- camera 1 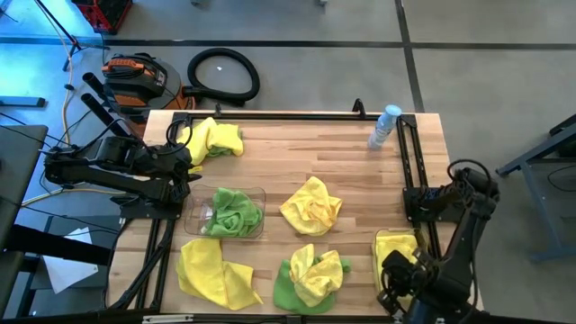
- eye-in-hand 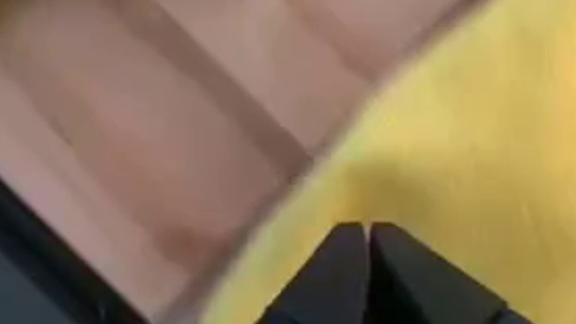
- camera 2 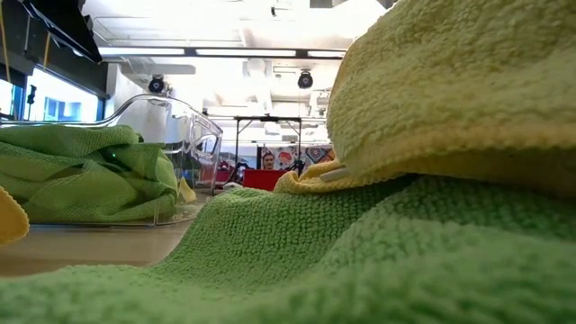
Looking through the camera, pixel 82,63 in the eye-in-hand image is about 11 inches away.
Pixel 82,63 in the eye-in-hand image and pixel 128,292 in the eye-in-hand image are 4 inches apart.
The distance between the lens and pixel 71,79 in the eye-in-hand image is 11 inches.
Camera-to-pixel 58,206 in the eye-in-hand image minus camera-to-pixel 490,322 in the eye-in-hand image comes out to 8 inches.
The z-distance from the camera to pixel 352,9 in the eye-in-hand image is 10 inches.
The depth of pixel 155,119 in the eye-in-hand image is 11 inches.
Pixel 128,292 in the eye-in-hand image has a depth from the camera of 11 inches.
